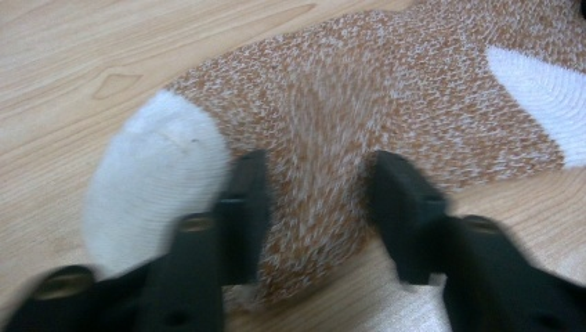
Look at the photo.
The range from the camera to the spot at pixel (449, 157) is 11.1 centimeters.
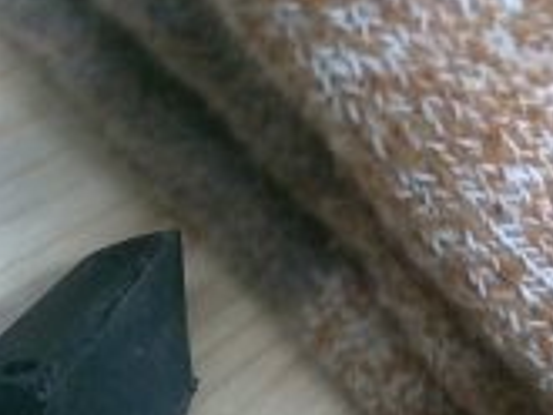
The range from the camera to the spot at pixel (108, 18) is 9.6 centimeters.
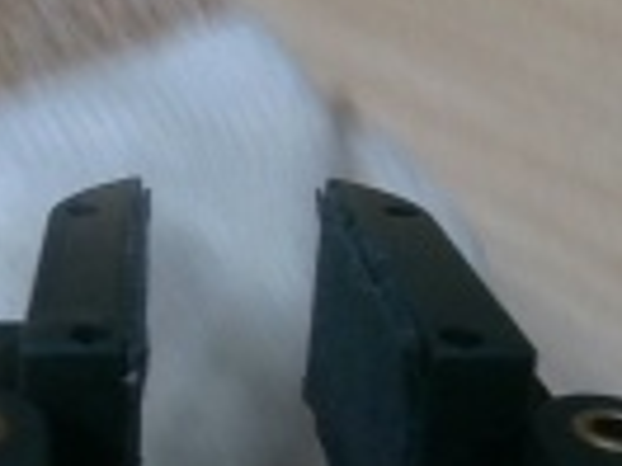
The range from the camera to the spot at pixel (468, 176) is 20.3 centimeters.
